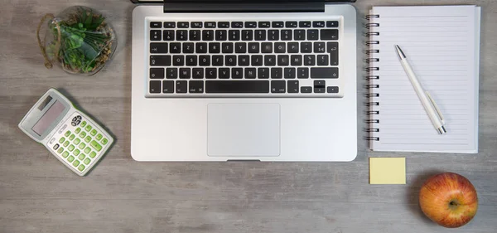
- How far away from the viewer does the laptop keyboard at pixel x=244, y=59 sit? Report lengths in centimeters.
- 76.0 cm
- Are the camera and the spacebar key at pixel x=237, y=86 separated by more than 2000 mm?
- no
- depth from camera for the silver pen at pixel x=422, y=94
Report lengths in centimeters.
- 75.9 cm
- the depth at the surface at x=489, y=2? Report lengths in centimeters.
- 77.6 cm
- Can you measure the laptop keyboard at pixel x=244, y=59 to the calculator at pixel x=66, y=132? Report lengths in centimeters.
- 28.1 cm
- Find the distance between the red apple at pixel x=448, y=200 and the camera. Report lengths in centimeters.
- 73.2 cm
